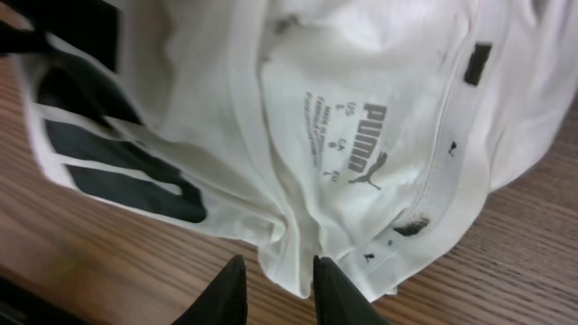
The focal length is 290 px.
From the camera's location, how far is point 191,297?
0.23 meters

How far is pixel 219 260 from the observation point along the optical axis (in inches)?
7.98

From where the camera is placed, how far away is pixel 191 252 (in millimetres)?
208

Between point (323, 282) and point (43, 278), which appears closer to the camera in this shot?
point (323, 282)

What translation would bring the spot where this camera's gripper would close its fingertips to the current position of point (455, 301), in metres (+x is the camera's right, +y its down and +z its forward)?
(0.092, 0.041, 0.063)

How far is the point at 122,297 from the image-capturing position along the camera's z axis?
25.7 cm

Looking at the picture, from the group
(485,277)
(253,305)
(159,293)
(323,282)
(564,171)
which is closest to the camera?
(323,282)

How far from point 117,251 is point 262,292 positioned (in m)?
0.13

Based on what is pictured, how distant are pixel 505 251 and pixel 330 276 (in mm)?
115

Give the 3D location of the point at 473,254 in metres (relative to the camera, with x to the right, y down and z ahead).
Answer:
(0.094, 0.046, 0.145)

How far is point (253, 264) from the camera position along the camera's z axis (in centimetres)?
19.4

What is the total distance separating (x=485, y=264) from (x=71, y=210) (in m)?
0.29

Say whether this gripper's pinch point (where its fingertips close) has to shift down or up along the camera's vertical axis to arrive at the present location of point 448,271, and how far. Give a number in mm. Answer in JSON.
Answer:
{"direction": "down", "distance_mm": 23}

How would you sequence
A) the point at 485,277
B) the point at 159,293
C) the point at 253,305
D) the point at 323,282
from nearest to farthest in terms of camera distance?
the point at 323,282 < the point at 485,277 < the point at 253,305 < the point at 159,293

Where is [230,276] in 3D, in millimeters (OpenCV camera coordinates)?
(-14, 30, 75)

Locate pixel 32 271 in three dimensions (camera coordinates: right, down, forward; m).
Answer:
(-0.253, 0.110, 0.289)

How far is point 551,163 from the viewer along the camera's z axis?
0.399 feet

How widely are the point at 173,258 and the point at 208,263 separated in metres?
0.03

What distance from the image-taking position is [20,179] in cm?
24.3

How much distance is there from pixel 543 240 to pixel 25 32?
0.818 feet

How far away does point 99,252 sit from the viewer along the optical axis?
0.799 feet

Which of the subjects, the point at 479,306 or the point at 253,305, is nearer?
the point at 479,306

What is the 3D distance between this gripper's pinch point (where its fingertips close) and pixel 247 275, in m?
0.12

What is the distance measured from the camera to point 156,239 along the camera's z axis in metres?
0.22

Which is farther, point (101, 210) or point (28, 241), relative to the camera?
point (28, 241)

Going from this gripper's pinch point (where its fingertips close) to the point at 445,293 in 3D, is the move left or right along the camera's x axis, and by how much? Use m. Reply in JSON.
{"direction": "right", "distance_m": 0.087}

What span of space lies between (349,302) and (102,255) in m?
0.25
